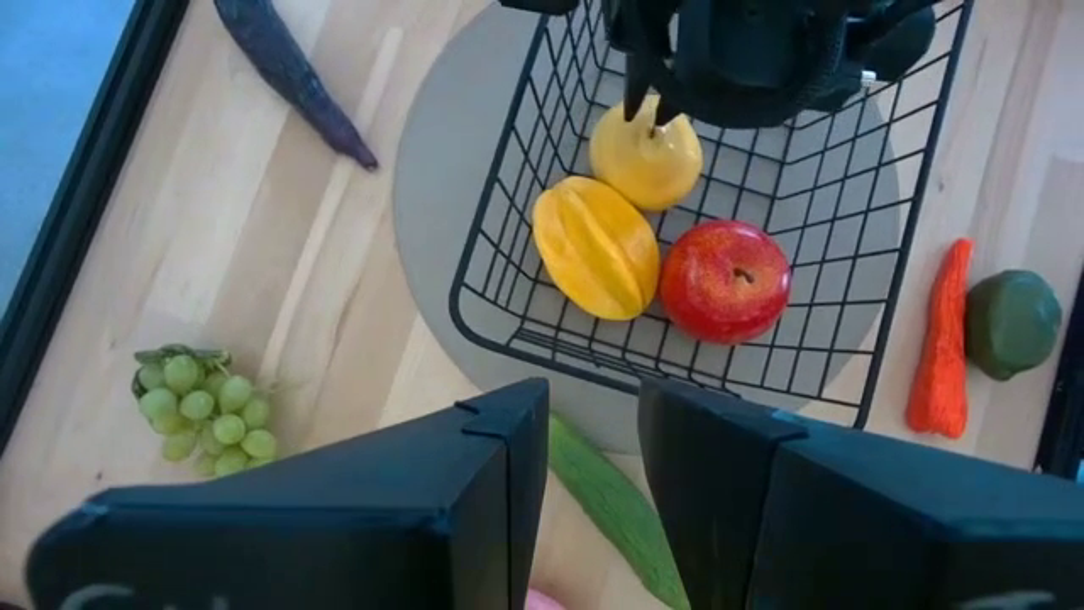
Query: Which direction, right or left, is a sideways-moving arm going if it passes over the yellow fruit @ x=597, y=243 before the purple eggplant? Return JSON.
Result: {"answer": "left"}
Query: If the cucumber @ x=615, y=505 and the purple eggplant traded places in a tray, with the purple eggplant moving to where the cucumber is, which way in the image would the purple eggplant move, right or left? Return JSON.
Result: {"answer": "right"}
